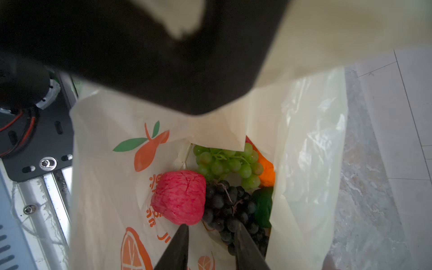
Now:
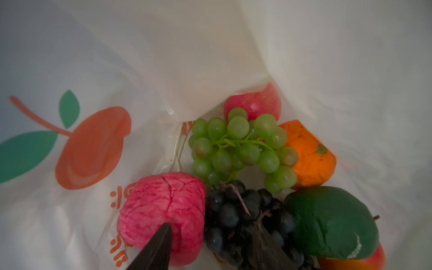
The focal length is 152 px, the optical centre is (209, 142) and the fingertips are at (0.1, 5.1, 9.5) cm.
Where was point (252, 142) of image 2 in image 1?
[237, 157]
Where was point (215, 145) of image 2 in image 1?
[213, 157]
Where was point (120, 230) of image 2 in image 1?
[155, 202]
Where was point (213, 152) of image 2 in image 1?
[212, 161]
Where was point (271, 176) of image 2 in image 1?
[246, 179]
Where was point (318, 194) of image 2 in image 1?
[270, 193]
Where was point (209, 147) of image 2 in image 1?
[210, 158]
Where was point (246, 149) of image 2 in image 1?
[232, 162]
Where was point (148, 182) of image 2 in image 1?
[172, 175]
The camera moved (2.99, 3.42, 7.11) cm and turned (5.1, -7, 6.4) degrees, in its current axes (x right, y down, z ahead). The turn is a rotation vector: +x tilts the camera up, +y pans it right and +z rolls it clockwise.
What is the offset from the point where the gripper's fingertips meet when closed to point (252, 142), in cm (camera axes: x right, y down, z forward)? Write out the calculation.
In image 1: (237, 157)
Lens distortion: small
Without the rotation = (237, 157) rotated by (-5.1, 7, -6.4) degrees = (260, 167)
Shift in y = 167 - 142 = 25 px
Pixels from centre = 167 - 142 = 25 px
Depth = (focal length * move down - pixels from centre * move ahead) / shift = (152 * 3.42 - 25 * 7.11) / 25 = (519.84 - 177.75) / 25 = 342.09 / 25 = 13.7 cm
Right of the camera = (x - centre x) * depth / focal length = (252 - 209) * 13.7 / 152 = 3.9 cm
Down from the camera = (y - centre y) * depth / focal length = (142 - 142) * 13.7 / 152 = 0.0 cm
From the fingertips = (right, down, depth) - fingertips = (3.9, 0.0, 13.7) - (0.1, 5.1, 9.5) = (3.8, -5.1, 4.2) cm
Would the fingertips close on that exact spot? no
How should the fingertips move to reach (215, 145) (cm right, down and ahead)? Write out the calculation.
In image 1: (213, 157)
Lens distortion: small
Without the rotation = (213, 157) rotated by (-5.1, 7, -6.4) degrees = (234, 169)
Shift in y = 169 - 145 = 24 px
Pixels from centre = 169 - 142 = 27 px
Depth = (focal length * move down - pixels from centre * move ahead) / shift = (152 * 3.42 - 27 * 7.11) / 24 = (519.84 - 191.97) / 24 = 327.87 / 24 = 13.7 cm
Right of the camera = (x - centre x) * depth / focal length = (215 - 209) * 13.7 / 152 = 0.5 cm
Down from the camera = (y - centre y) * depth / focal length = (145 - 142) * 13.7 / 152 = 0.3 cm
From the fingertips = (right, down, depth) - fingertips = (0.5, 0.3, 13.7) - (0.1, 5.1, 9.5) = (0.4, -4.8, 4.2) cm
Would the fingertips close on that exact spot? no
